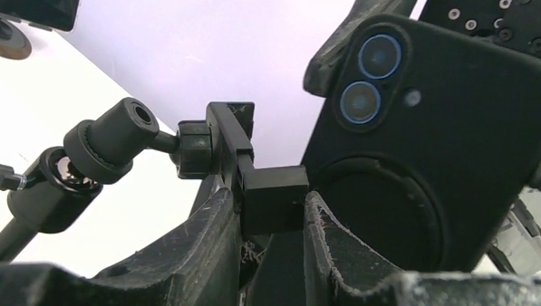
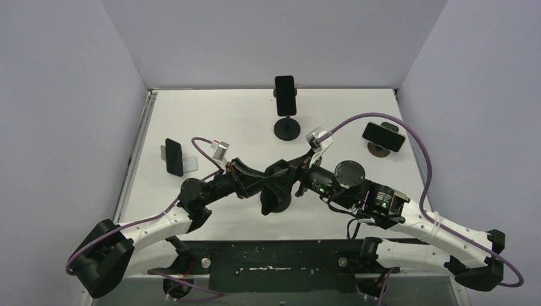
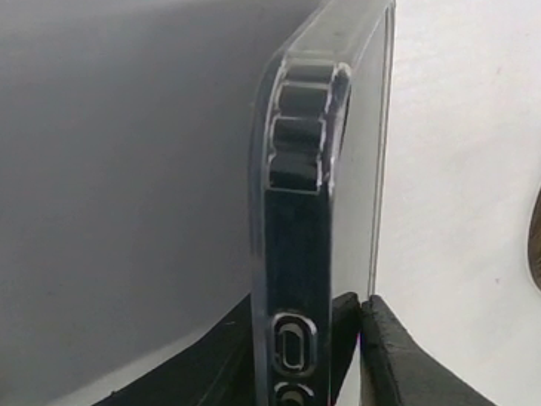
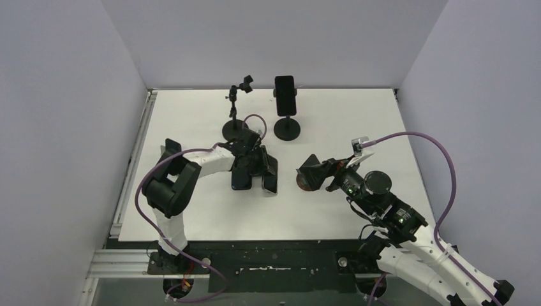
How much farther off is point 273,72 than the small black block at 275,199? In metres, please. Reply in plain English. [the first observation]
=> The depth of point 273,72 exceeds that of the small black block at 275,199 by 0.612m.
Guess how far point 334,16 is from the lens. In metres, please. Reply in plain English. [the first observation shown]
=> The z-distance from the camera to point 334,16 is 0.703m.
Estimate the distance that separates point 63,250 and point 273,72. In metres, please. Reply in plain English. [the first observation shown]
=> A string stretched from point 63,250 to point 273,72 would measure 0.477m.
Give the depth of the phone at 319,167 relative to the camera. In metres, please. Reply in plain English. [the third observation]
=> The range from the camera to the phone at 319,167 is 0.072m.
